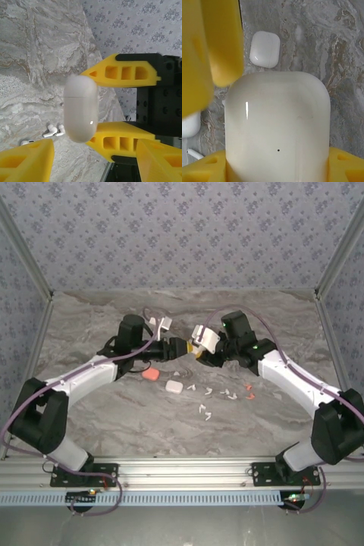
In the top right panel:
Could you estimate how far the spot at pixel (312, 94) is from the camera?
76mm
Could you estimate how far the white charging case located at (278, 137) is from the camera?
74mm
Could you estimate how far the spot at pixel (272, 26) is from the camera?
335mm
Could you estimate how far the spot at pixel (287, 112) is from the camera?
74mm
Could you estimate how far the spot at pixel (320, 71) is from the camera?
328mm
